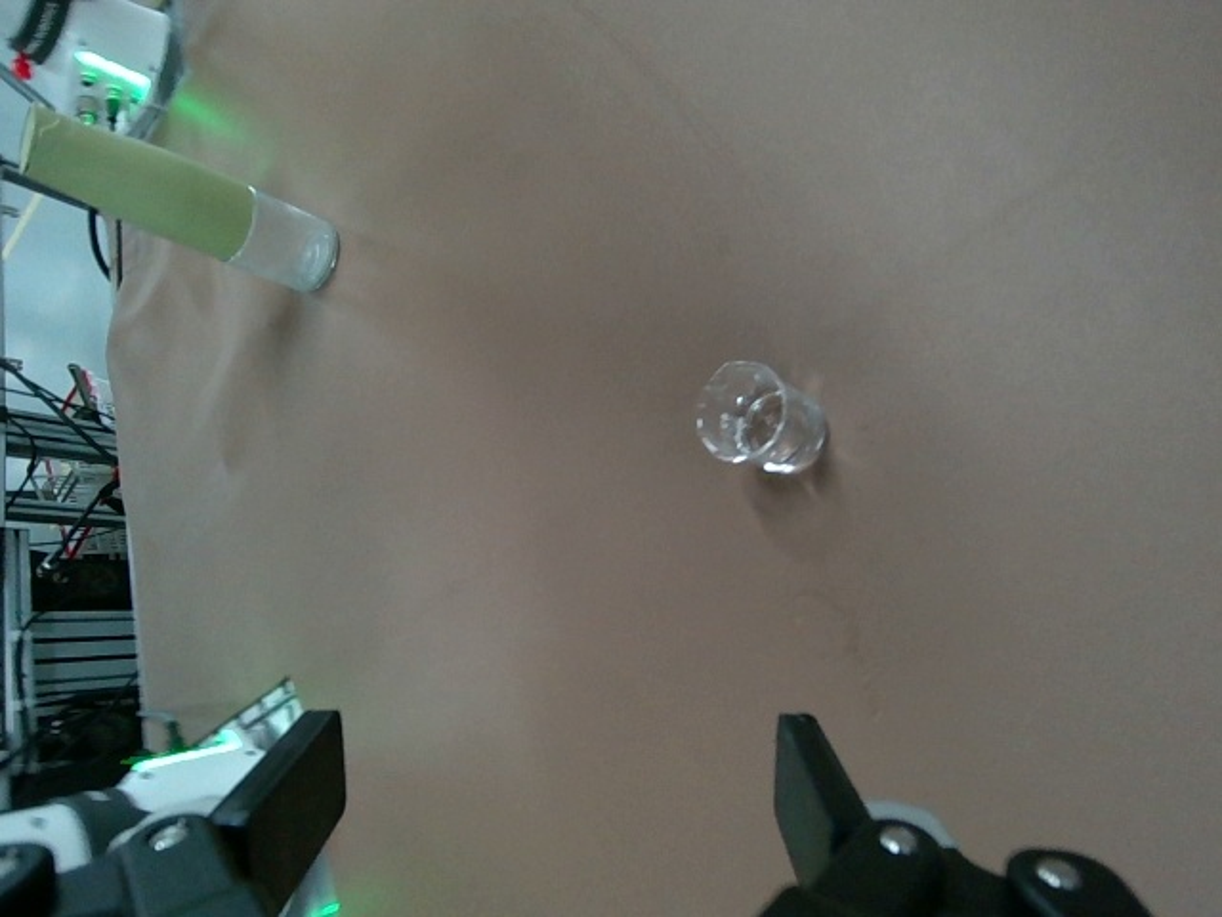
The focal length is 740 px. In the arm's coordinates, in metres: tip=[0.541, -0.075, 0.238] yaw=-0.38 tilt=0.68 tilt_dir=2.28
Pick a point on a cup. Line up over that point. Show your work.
Cup: pixel (762, 419)
Going straight down, the gripper lands at: (879, 655)
Offset right in the picture ≈ -0.055 m
Offset up in the picture ≈ 0.125 m
Picture right, in the arm's axes = (cos(yaw), sin(yaw)) = (cos(-0.38), sin(-0.38)) = (0.929, -0.371)
Picture up, in the arm's axes = (-sin(yaw), cos(yaw)) = (0.371, 0.929)
Move = offset right × picture right + offset up × picture up = -0.055 × (0.929, -0.371) + 0.125 × (0.371, 0.929) = (-0.005, 0.137) m
Goal = tip + move = (0.541, -0.075) + (-0.005, 0.137) = (0.536, 0.062) m
Distance to move = √((-0.005)² + 0.137²) = 0.137 m
Lined up to begin with (within 0.02 m)? 0.137 ≥ 0.02, so no
